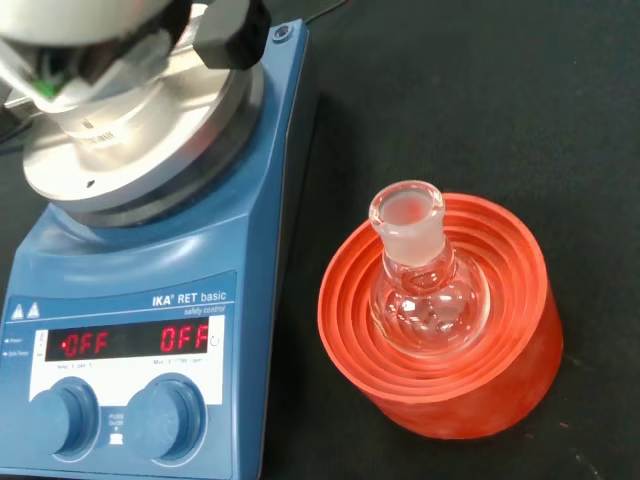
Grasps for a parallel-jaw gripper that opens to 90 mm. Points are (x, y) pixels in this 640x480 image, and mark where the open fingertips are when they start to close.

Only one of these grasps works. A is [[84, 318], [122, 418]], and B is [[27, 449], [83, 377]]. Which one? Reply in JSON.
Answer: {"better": "B", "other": "misses"}

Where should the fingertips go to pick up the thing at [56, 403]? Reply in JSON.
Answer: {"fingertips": [[49, 478], [69, 365]]}

